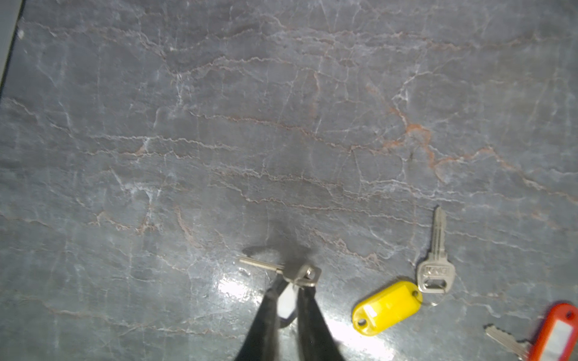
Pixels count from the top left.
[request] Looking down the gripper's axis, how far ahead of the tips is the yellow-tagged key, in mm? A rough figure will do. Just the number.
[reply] 22
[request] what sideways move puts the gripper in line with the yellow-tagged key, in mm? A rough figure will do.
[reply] 71 to the right
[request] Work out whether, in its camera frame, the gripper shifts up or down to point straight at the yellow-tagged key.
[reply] down
